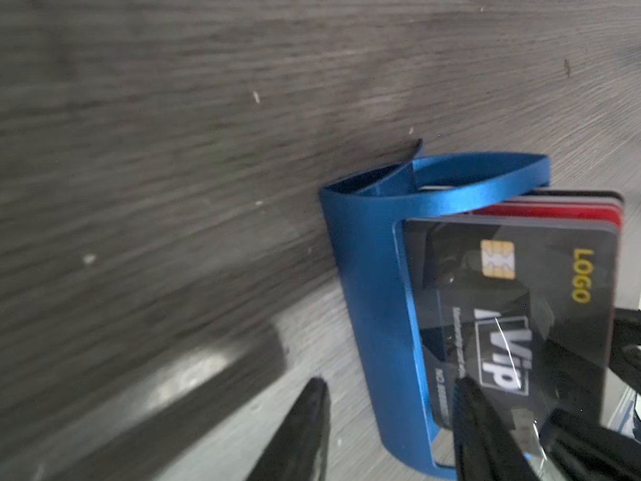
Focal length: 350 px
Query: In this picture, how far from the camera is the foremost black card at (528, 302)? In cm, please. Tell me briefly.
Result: Maybe 8.9 centimeters.
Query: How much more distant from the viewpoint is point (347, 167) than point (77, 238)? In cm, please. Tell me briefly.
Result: Looks like 2.9 centimeters.
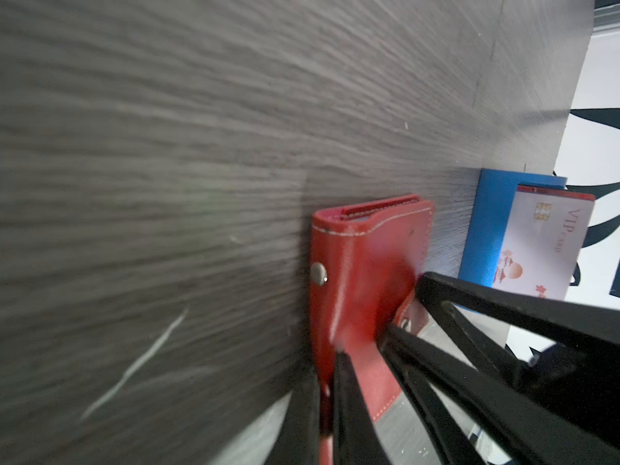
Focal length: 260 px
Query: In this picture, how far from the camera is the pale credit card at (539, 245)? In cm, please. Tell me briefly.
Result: Maybe 18.6 centimeters.
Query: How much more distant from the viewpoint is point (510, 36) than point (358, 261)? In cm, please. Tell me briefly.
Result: Looks like 8.6 centimeters.
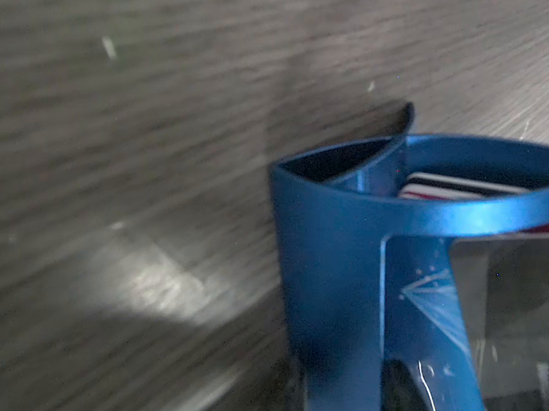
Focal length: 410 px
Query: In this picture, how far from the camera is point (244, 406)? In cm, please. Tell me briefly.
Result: Maybe 9.5 centimeters.
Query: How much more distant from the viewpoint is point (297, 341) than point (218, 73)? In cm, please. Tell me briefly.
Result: Looks like 2.9 centimeters.
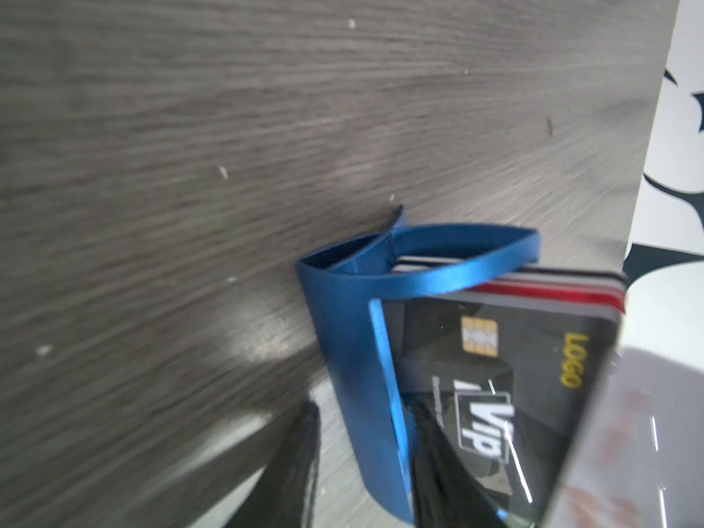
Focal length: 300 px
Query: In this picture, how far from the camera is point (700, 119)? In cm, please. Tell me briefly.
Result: Maybe 35.2 centimeters.
